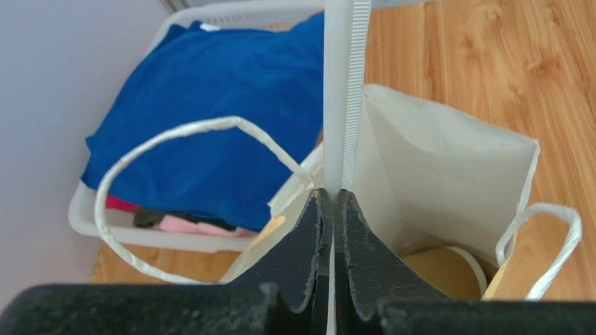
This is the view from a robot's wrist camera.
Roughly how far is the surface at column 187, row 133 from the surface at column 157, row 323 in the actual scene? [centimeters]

approx. 49.8 cm

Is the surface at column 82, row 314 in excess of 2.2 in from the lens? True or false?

false

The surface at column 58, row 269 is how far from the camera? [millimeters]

approx. 570 mm

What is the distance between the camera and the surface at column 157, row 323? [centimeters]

approx. 3.3 cm

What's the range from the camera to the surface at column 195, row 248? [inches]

approx. 18.2 in

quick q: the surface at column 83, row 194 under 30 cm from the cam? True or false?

false

